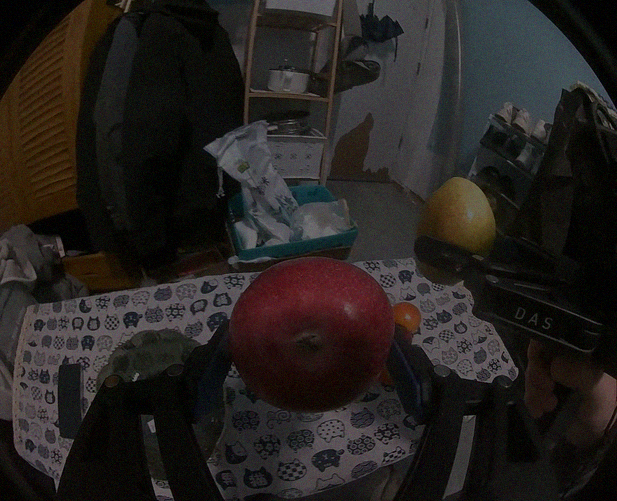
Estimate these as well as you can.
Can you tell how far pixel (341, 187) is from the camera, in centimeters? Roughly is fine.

173cm

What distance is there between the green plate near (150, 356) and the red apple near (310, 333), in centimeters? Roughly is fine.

40cm

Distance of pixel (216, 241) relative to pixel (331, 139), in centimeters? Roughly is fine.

77cm

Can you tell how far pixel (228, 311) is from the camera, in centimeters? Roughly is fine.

39cm

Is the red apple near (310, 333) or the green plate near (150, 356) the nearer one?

The red apple

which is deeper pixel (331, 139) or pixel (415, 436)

Pixel (331, 139)

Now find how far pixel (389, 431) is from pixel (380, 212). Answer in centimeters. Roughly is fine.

143cm

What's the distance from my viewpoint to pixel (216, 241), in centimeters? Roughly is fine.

82cm

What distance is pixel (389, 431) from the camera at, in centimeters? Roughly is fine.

28cm

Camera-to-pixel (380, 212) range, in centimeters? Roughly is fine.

153cm

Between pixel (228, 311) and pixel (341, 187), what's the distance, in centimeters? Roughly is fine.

154cm

